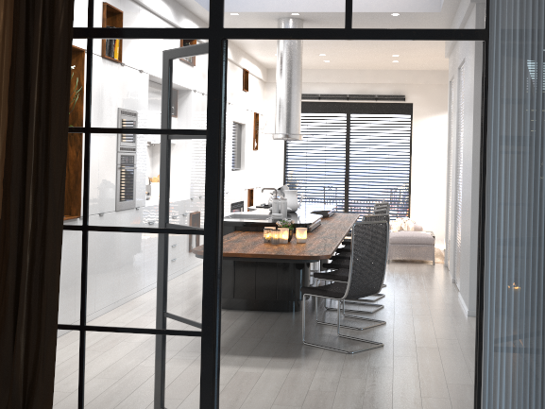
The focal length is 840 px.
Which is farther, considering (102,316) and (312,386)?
(312,386)

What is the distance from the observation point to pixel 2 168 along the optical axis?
4170 millimetres

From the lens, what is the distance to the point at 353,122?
17.0 m

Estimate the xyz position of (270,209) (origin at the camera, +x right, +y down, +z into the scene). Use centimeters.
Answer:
(-2, 5, 952)

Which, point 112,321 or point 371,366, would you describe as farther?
point 371,366

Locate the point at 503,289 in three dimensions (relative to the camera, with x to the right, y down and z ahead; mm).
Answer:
(1070, 392, 3875)

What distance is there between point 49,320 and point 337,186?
13207mm

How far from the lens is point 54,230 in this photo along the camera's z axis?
4.03 m

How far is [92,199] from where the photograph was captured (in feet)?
14.5

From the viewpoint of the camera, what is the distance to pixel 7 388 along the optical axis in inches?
164

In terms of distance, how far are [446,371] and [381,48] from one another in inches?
328

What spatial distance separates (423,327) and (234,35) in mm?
4232

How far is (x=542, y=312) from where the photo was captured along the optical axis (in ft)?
12.7

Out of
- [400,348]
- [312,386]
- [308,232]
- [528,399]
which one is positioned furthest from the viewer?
[308,232]

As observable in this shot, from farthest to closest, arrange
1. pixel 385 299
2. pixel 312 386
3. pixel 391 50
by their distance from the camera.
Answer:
pixel 391 50
pixel 385 299
pixel 312 386

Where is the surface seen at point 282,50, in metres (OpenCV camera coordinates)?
(0.14, -2.01, 10.82)

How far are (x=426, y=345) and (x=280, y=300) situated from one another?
1818mm

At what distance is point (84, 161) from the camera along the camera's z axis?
173 inches

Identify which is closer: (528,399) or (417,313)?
(528,399)

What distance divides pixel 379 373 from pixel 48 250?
2.81 m

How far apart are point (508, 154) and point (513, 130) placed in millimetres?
114

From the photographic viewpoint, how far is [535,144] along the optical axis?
12.6 ft

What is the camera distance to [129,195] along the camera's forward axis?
14.4 ft
